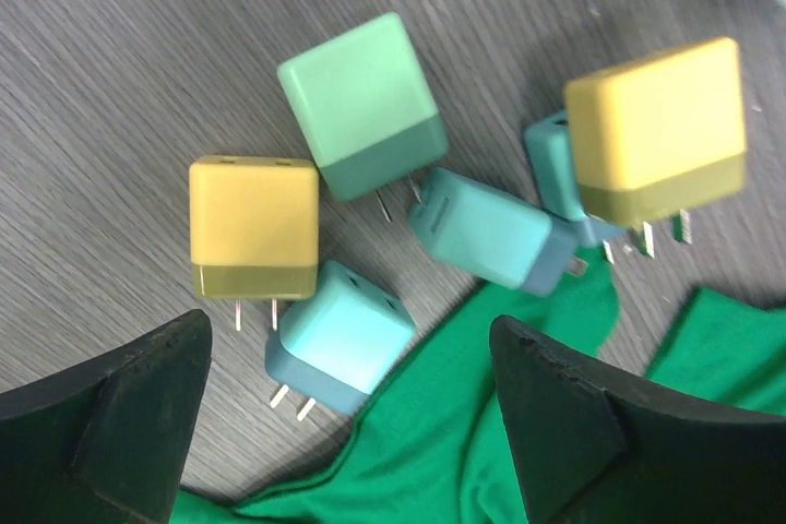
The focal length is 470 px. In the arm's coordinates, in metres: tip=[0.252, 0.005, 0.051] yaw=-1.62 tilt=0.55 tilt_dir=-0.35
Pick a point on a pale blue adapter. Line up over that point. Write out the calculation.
Pale blue adapter: at (338, 341)
Going straight down, the gripper lands at: (343, 306)
Offset right in the image: about -0.001 m
Offset up in the image: about -0.013 m
Image right, in the arm's axes = (cos(yaw), sin(yaw)) = (cos(-1.62), sin(-1.62)) = (-0.049, -0.999)
Image up, in the arm's axes = (-sin(yaw), cos(yaw)) = (0.999, -0.049)
Move = offset right * image right + offset up * image up = -0.001 * (-0.049, -0.999) + (-0.013) * (0.999, -0.049) = (-0.013, 0.002) m
New position = tip + move = (0.252, 0.005) + (-0.013, 0.002) = (0.239, 0.007) m
Distance to move = sqrt((-0.013)^2 + 0.002^2) = 0.013 m
Already lined up (within 0.02 m)? 0.013 < 0.02, so yes
